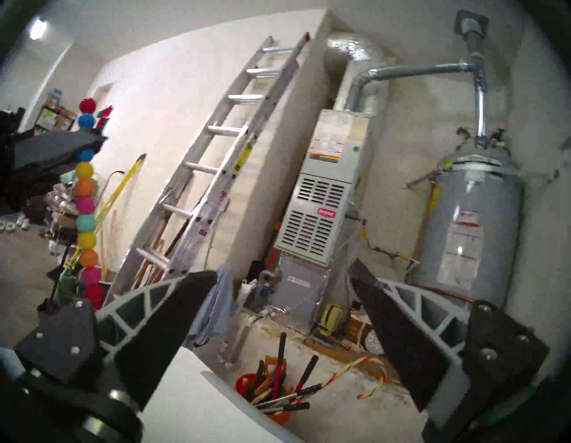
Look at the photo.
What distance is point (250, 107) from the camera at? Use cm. 163.1 cm
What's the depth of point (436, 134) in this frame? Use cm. 187.3 cm
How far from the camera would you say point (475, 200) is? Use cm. 113.7 cm
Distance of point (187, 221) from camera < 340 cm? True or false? true
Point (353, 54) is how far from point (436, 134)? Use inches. 42.0 in
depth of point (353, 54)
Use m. 1.764 m
